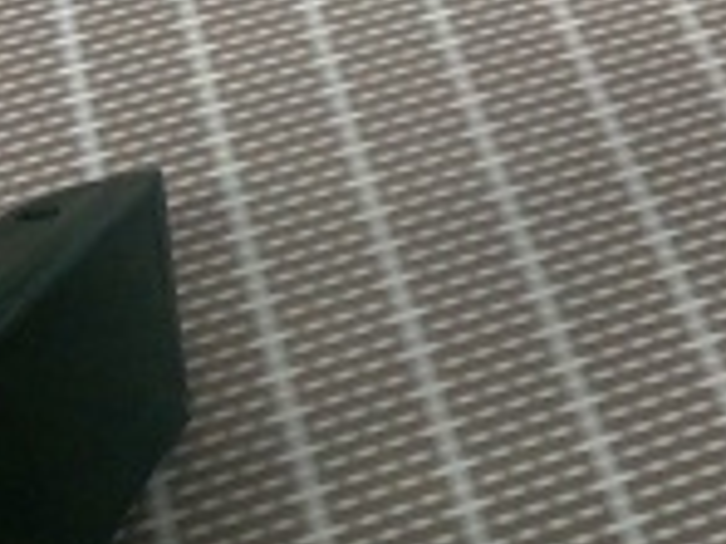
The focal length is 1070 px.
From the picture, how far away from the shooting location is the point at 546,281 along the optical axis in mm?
101

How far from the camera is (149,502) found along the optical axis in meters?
0.100

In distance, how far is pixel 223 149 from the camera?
111 mm

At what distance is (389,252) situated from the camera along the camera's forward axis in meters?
0.105

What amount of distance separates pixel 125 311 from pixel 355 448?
25mm

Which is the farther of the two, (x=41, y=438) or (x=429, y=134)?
(x=429, y=134)

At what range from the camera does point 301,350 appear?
102 mm

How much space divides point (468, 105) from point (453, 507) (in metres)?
0.040

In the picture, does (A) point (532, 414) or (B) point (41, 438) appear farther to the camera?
(A) point (532, 414)

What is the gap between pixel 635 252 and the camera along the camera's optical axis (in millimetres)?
101

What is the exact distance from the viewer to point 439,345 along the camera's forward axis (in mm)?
101

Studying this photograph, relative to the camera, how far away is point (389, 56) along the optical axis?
0.113 metres

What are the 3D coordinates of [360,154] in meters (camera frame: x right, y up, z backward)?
(0.000, 0.012, -0.109)

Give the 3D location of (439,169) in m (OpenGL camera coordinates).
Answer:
(0.008, 0.010, -0.107)

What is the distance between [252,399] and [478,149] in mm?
33

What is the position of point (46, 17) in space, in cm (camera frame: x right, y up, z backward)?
(-3.3, 2.8, -12.0)

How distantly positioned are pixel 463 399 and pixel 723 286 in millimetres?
27

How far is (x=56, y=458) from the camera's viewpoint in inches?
3.05

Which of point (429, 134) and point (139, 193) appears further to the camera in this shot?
point (429, 134)

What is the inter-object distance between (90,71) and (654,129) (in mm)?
59

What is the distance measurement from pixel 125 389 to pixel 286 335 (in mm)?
21
